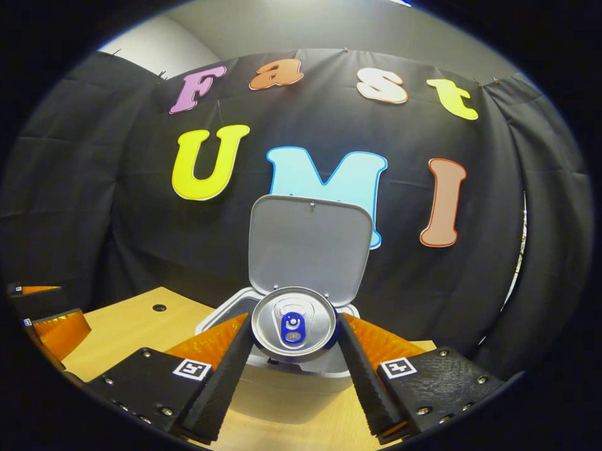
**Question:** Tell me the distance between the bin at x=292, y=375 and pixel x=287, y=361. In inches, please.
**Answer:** 4.0 in.

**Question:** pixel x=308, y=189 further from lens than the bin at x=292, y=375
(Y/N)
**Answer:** Y.

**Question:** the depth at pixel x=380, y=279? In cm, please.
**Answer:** 53.6 cm.

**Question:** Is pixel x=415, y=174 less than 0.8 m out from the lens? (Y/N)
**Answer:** Y.

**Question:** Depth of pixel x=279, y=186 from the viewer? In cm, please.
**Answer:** 53.9 cm.

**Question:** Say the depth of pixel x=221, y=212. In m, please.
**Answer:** 0.590 m.

